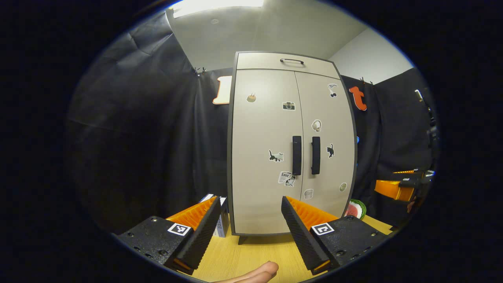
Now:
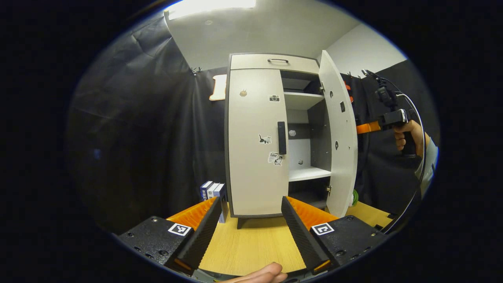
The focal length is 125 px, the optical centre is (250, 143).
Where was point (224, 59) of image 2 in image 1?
[231, 59]
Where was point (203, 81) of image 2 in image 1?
[207, 83]
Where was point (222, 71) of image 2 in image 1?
[228, 72]
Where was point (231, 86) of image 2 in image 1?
[237, 88]
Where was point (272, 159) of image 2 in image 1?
[284, 179]
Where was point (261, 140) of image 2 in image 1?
[271, 156]
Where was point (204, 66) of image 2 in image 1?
[208, 66]
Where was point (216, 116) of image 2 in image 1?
[220, 122]
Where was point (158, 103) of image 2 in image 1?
[154, 107]
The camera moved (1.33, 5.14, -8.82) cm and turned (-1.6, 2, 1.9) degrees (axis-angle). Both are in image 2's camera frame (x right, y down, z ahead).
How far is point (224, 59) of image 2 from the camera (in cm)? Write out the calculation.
In image 1: (231, 59)
Lens distortion: too large to triangulate
Estimated depth ≈ 102.3 cm
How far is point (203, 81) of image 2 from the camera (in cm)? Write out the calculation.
In image 1: (207, 83)
Lens distortion: too large to triangulate
Estimated depth ≈ 101.7 cm
